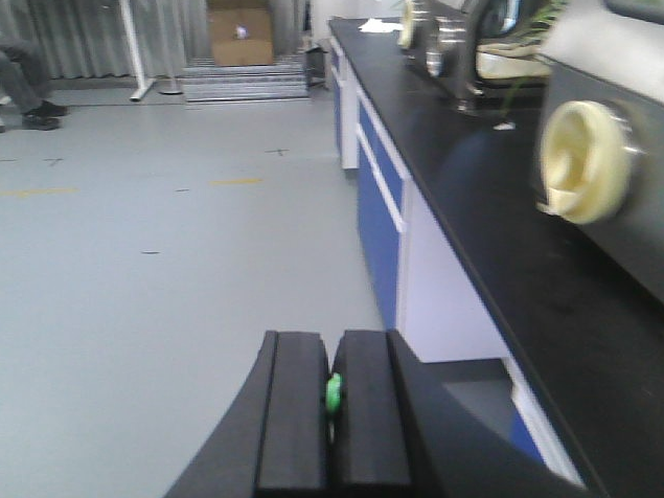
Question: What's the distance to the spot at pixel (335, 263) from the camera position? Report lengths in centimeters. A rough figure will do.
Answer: About 205 centimeters

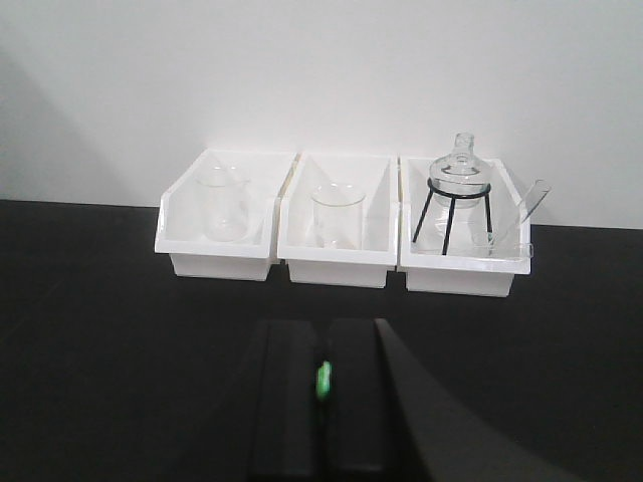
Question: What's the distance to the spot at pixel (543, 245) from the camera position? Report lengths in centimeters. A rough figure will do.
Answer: About 76 centimeters

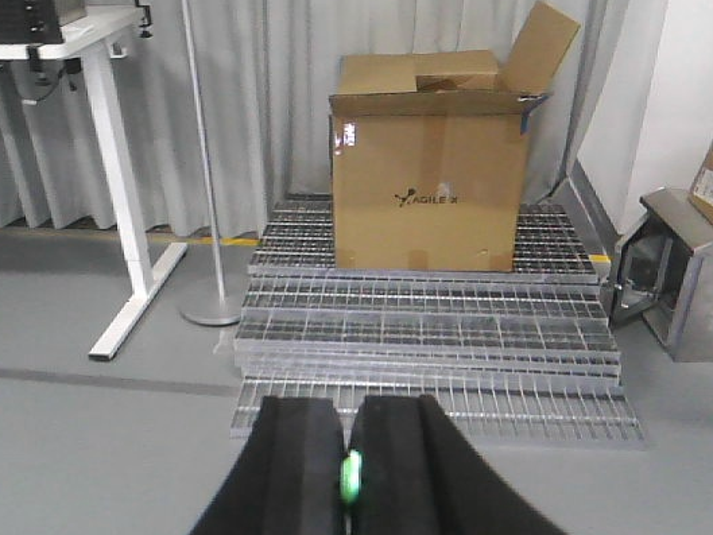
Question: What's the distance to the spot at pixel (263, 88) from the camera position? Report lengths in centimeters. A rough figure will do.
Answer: About 216 centimeters

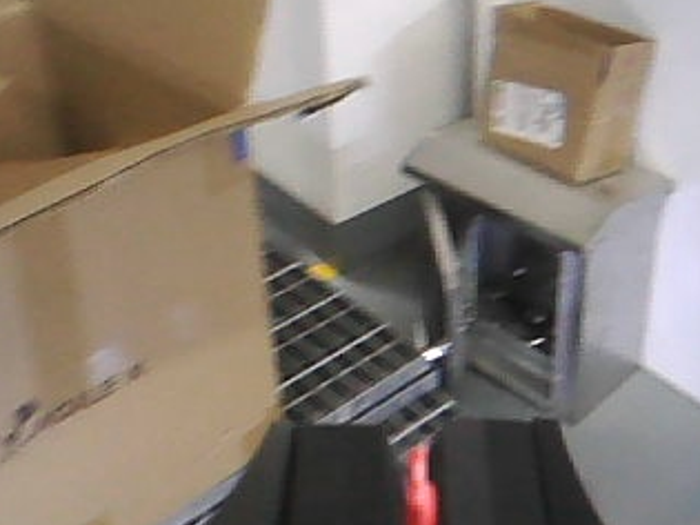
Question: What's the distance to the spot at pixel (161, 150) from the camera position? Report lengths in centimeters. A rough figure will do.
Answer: About 89 centimeters

